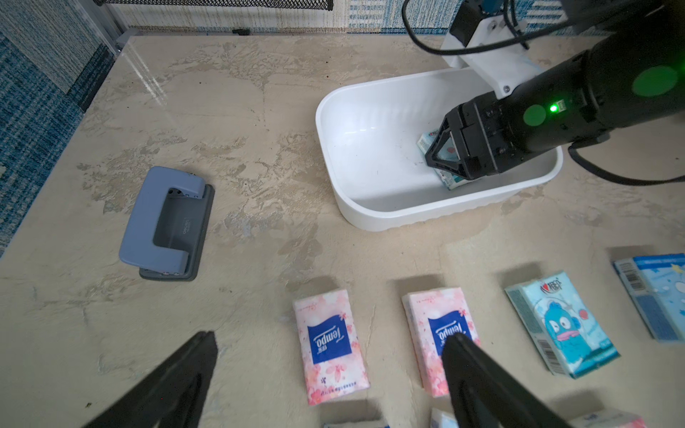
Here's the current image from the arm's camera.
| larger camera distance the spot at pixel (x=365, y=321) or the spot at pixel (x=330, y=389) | the spot at pixel (x=365, y=321) |
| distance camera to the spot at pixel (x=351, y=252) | 0.261 m |
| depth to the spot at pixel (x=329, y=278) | 0.249 m |
